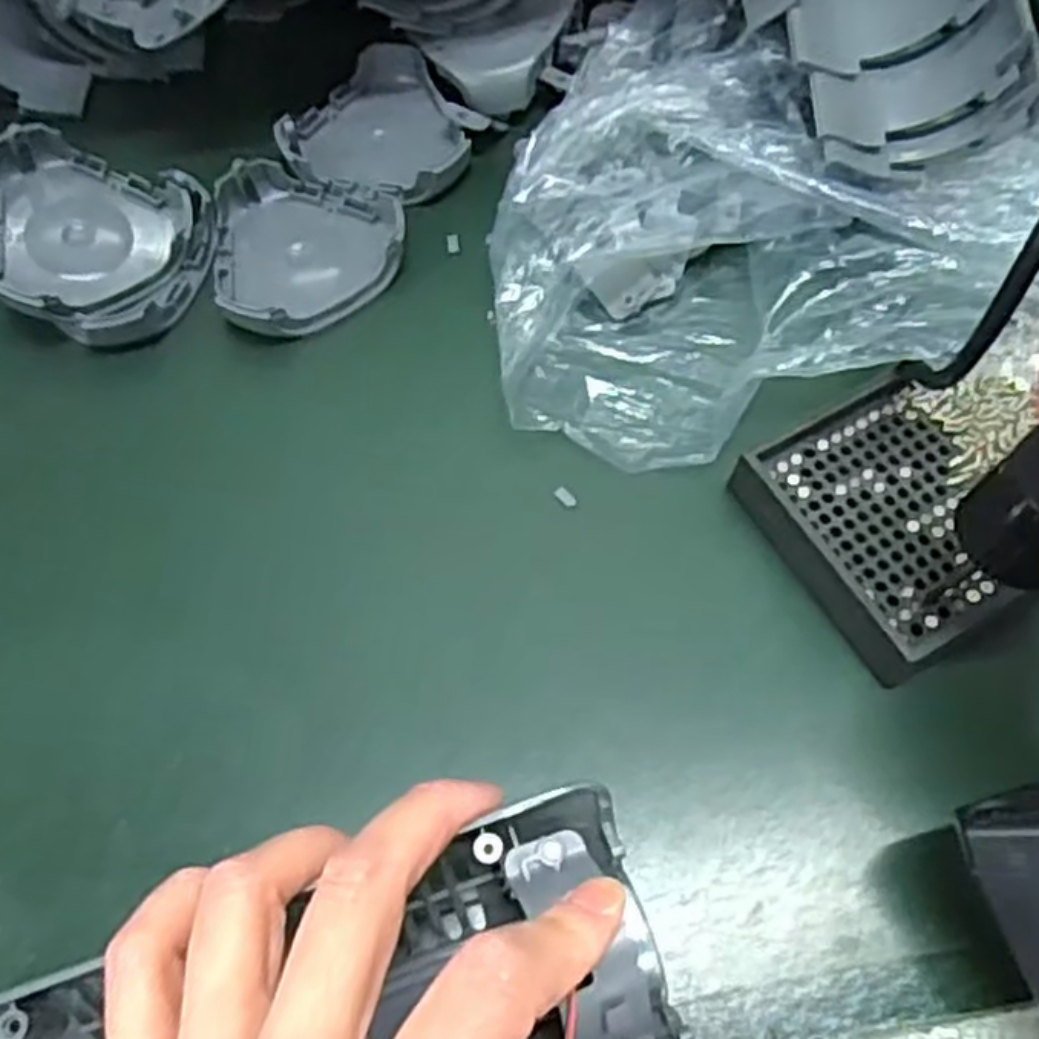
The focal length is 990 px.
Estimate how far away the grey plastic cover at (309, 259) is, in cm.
40.1
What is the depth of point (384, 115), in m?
0.420
